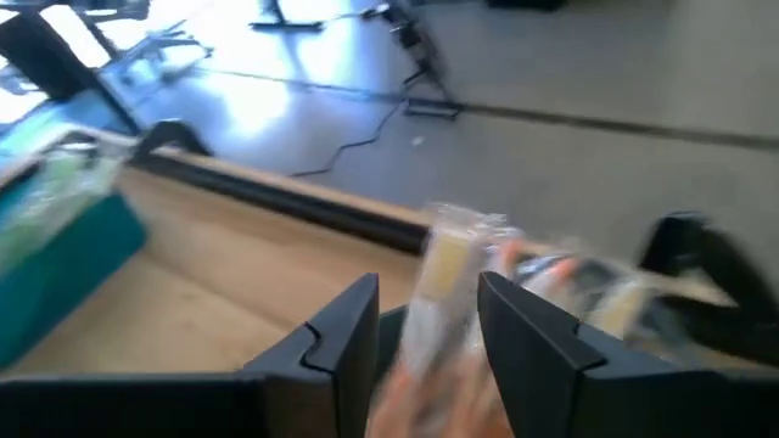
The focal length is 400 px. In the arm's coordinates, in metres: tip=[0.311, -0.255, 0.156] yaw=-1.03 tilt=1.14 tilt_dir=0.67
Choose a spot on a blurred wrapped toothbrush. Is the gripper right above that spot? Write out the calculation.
Blurred wrapped toothbrush: at (444, 286)
Spot straight below the gripper: (478, 402)
Error right in the picture ≈ -0.008 m
Error up in the picture ≈ 0.051 m
Picture right, in the arm's axes = (cos(yaw), sin(yaw)) = (cos(-1.03), sin(-1.03)) = (0.515, -0.857)
Picture up, in the arm's axes = (-sin(yaw), cos(yaw)) = (0.857, 0.515)
Move = error right × picture right + error up × picture up = -0.008 × (0.515, -0.857) + 0.051 × (0.857, 0.515) = (0.040, 0.033) m
Target = tip + move = (0.311, -0.255) + (0.040, 0.033) = (0.351, -0.222) m
Distance to move = √(0.040² + 0.033²) = 0.052 m
Lined up (within 0.02 m)? 0.052 ≥ 0.02, so no
